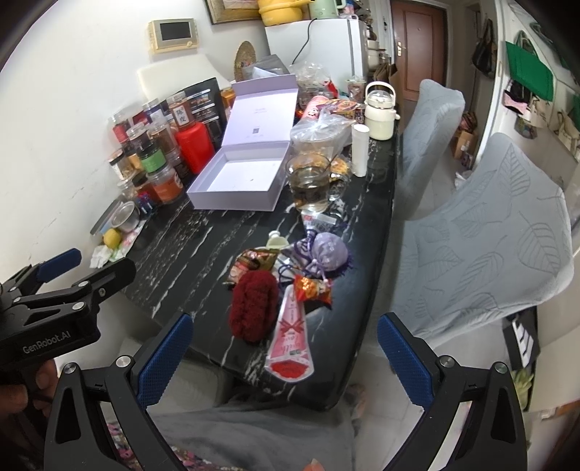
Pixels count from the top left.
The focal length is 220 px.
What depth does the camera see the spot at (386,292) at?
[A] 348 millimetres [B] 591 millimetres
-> [B]
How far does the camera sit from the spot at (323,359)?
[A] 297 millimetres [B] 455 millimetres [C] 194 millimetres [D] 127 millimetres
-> [A]
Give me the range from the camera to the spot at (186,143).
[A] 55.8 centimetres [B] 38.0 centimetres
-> [A]
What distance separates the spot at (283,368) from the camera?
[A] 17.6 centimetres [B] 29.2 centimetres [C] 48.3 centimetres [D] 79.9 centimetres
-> [B]
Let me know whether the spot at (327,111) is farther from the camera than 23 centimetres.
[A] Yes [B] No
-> [A]
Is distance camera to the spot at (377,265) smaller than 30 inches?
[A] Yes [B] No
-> [A]
